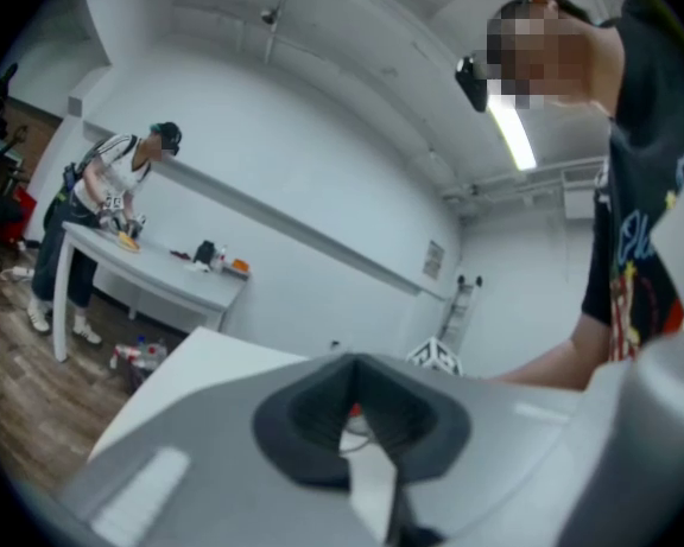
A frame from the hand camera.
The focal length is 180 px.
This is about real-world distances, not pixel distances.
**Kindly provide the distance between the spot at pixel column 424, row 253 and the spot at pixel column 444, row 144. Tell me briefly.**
About 5.3 feet apart.

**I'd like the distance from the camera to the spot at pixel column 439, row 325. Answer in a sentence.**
The camera is 9.4 feet from the spot at pixel column 439, row 325.

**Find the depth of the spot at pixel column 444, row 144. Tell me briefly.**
Roughly 6.2 feet.

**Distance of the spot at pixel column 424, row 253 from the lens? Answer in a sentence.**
It's about 8.1 feet away.

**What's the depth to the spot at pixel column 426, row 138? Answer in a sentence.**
I'd estimate 5.7 feet.

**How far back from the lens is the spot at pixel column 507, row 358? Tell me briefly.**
Around 5.6 feet.

